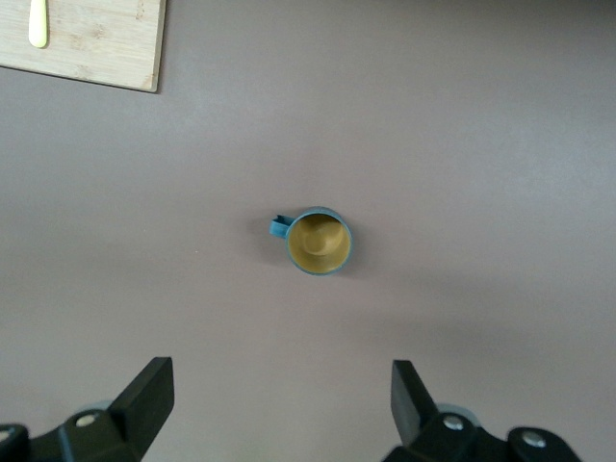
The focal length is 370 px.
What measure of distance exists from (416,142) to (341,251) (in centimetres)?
19.0

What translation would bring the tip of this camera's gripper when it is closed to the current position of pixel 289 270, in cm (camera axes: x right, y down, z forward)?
(-2.2, -0.1, 40.7)

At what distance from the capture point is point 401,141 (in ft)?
1.750

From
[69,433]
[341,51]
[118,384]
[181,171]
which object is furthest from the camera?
[118,384]

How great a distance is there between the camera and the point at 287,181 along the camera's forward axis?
1.799ft

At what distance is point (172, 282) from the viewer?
57.9 cm

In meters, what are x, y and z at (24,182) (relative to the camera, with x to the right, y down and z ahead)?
(-0.434, -0.076, 0.560)

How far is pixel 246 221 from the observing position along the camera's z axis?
1.837ft

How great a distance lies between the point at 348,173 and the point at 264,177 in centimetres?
12.4

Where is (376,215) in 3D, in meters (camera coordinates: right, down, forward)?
(0.098, -0.026, 0.552)

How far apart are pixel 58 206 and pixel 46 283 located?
0.417 feet

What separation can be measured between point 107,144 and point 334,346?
46.1 centimetres

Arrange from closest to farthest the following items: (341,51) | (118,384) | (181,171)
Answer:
(341,51), (181,171), (118,384)

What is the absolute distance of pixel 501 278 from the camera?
0.562 meters

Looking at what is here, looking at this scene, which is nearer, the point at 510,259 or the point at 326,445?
the point at 510,259

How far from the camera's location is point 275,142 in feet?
1.770

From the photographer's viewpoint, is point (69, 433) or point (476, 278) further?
point (476, 278)

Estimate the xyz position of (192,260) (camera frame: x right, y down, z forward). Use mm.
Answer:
(-182, 43, 572)

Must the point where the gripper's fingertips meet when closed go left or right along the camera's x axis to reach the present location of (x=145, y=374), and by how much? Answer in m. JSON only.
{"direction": "left", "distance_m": 0.048}

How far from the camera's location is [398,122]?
0.529 m

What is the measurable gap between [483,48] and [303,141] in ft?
0.917

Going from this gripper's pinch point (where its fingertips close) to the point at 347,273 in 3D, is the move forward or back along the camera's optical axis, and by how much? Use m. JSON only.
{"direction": "forward", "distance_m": 0.405}

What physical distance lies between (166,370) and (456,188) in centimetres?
49.5

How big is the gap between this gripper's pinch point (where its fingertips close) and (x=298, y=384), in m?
0.475

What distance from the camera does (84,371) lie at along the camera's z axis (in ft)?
1.998

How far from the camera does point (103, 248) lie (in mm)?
574
